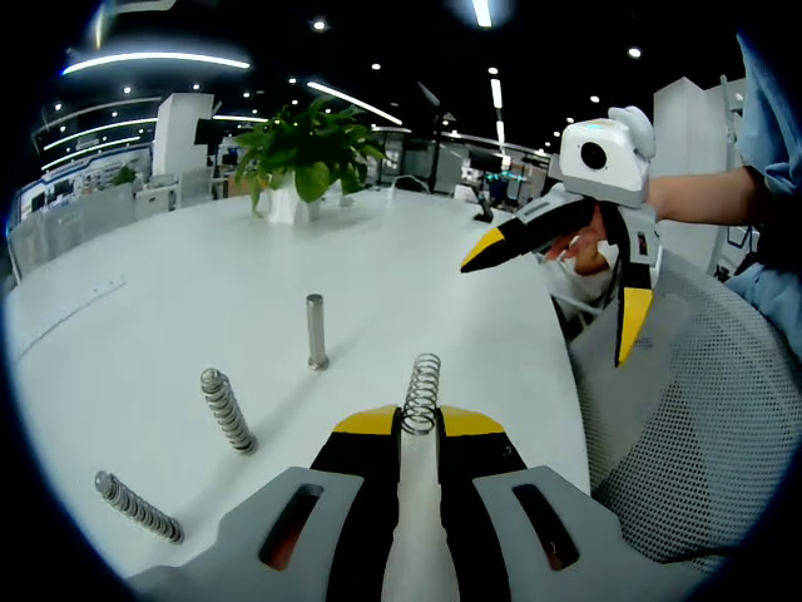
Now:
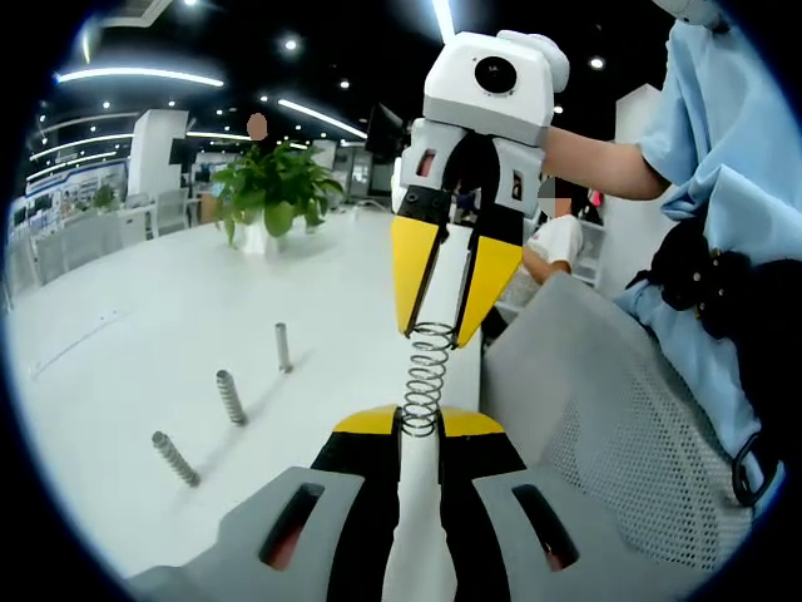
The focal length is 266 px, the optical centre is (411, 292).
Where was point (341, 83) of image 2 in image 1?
[372, 65]
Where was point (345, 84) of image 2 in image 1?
[376, 66]
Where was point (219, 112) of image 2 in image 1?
[246, 95]
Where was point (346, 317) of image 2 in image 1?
[398, 295]
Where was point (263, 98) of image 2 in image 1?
[292, 80]
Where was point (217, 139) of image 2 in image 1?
[244, 123]
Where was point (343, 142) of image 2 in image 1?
[374, 126]
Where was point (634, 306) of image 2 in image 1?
[751, 293]
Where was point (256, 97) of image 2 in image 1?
[284, 79]
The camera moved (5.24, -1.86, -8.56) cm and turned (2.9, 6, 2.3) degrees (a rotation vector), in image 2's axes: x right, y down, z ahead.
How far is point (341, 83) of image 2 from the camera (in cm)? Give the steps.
In image 1: (372, 65)
Lens distortion: too large to triangulate
Depth ≈ 325.5 cm
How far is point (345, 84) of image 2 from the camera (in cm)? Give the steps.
In image 1: (376, 66)
Lens distortion: too large to triangulate
Depth ≈ 331.1 cm
